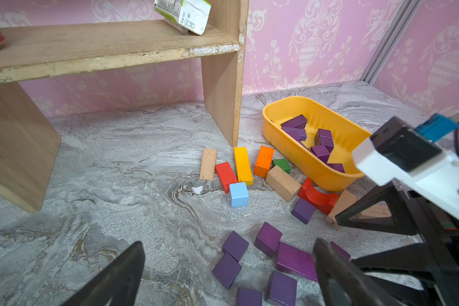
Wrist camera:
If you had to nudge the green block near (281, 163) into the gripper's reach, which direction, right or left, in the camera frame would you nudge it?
Left
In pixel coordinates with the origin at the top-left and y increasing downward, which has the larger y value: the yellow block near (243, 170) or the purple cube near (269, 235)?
The purple cube
